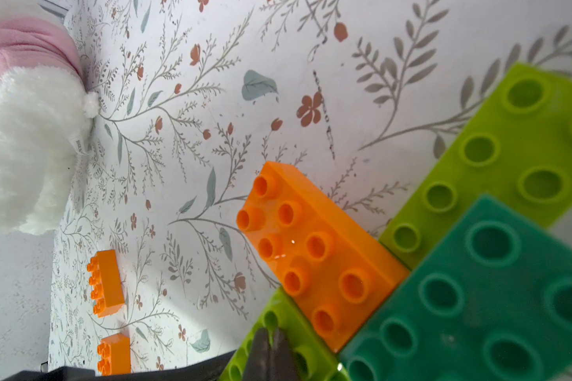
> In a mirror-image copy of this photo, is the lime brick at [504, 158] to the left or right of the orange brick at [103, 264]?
Left
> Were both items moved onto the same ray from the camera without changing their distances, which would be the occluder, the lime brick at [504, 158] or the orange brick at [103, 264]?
The lime brick
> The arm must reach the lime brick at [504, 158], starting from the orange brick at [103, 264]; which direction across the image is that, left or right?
Right
